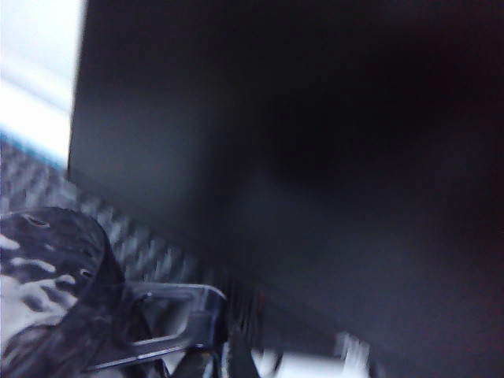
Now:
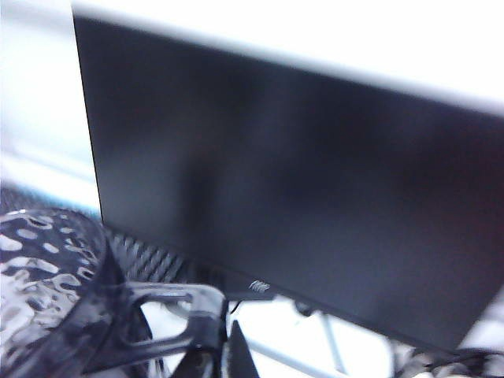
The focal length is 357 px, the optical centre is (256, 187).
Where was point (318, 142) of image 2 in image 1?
out of view
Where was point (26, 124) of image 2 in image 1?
out of view
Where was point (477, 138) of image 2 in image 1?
out of view
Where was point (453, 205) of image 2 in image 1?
out of view
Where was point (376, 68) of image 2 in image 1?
out of view
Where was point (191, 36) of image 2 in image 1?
out of view
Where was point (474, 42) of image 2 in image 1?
out of view
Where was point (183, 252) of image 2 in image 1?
[211, 251]
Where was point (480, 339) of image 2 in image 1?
out of view
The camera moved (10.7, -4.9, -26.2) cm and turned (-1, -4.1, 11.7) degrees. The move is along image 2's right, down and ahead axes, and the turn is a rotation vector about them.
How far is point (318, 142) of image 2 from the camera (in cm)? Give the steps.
Same point in image 1: out of view, so can't triangulate
Depth by eye ≈ 36.6 cm
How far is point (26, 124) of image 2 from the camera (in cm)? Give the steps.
Same point in image 1: out of view, so can't triangulate
Depth by eye ≈ 67.8 cm
